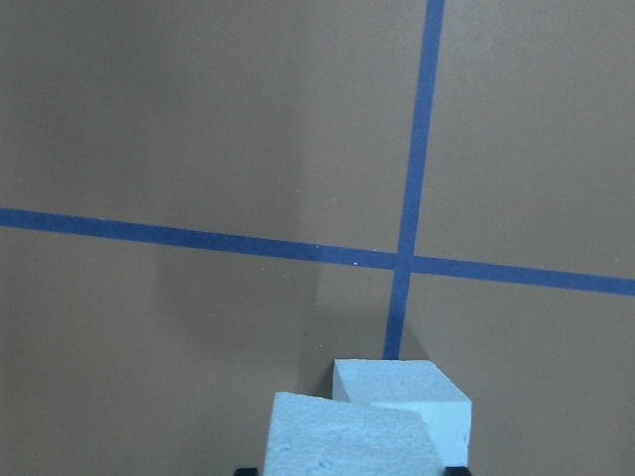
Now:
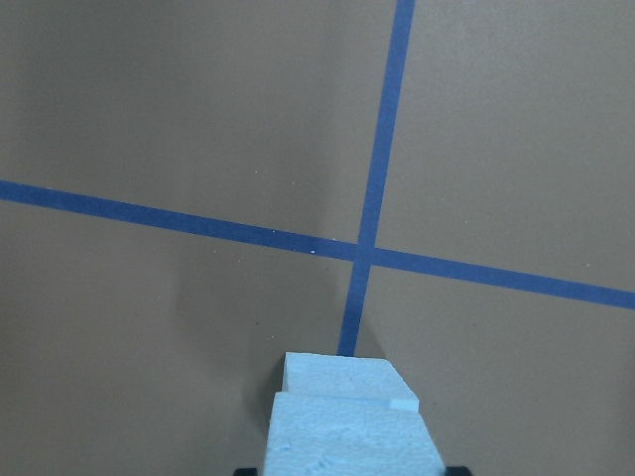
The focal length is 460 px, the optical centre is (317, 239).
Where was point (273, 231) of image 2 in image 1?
[316, 246]
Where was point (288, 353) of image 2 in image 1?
[336, 360]
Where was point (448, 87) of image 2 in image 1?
[478, 97]
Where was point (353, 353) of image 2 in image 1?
[398, 356]
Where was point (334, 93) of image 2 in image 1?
[369, 110]
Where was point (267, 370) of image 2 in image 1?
[317, 378]
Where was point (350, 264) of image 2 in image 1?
[391, 272]
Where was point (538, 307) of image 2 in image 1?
[570, 303]
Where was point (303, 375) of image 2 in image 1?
[357, 382]
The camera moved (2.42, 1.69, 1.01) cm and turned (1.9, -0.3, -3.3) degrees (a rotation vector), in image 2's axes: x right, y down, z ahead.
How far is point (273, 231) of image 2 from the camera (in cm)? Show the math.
In image 1: (316, 246)
Lens distortion: small
With the camera's turn undone = (316, 246) rotated by (-1.9, 0.3, 3.3) degrees = (318, 261)
Shift in x = 318 - 273 = 45 px
Pixels from centre = 318 - 317 = 1 px
Depth = (focal length * move right - pixels from centre * move ahead) / shift = (460 * 2.42 - 1 * 1.01) / 45 = (1113.2 - 1.01) / 45 = 1112.19 / 45 = 24.7 cm
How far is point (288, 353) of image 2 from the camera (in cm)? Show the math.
In image 1: (336, 360)
Lens distortion: small
With the camera's turn undone = (336, 360) rotated by (-1.9, 0.3, 3.3) degrees = (331, 377)
Shift in x = 331 - 288 = 43 px
Pixels from centre = 331 - 317 = 14 px
Depth = (focal length * move right - pixels from centre * move ahead) / shift = (460 * 2.42 - 14 * 1.01) / 43 = (1113.2 - 14.14) / 43 = 1099.06 / 43 = 25.6 cm
